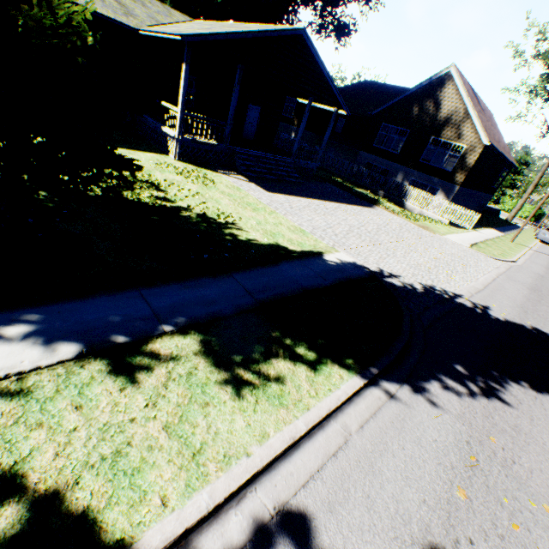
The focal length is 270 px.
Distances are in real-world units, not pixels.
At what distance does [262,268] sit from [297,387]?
3064 millimetres

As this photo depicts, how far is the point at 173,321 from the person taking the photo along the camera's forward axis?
410cm

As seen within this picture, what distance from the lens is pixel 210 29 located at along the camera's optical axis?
11.9 metres

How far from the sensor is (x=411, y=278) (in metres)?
8.59

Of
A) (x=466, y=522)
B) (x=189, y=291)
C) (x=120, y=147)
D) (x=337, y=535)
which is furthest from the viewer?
(x=120, y=147)

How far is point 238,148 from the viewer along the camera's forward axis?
14.3m

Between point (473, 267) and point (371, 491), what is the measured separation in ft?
39.7

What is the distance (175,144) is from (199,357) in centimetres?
1175

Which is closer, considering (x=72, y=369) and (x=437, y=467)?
(x=72, y=369)

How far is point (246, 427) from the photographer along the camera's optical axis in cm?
306

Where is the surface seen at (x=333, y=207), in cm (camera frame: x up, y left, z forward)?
(345, -301, 1407)

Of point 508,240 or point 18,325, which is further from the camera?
point 508,240

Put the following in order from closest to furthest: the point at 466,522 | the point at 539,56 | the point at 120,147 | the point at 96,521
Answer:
1. the point at 96,521
2. the point at 466,522
3. the point at 120,147
4. the point at 539,56

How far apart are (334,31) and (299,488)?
44.6m

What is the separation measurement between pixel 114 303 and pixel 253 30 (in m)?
12.9

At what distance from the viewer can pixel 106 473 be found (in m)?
2.38

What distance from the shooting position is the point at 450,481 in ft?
11.0

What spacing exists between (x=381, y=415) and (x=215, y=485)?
2.46m

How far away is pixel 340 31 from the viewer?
33.0 metres

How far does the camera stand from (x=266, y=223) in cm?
918

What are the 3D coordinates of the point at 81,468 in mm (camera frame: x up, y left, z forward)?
(-1663, 1656, 2350)

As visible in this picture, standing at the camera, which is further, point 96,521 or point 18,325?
point 18,325

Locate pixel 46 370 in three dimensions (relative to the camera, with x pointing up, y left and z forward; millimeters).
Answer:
(-1031, 2455, 2959)
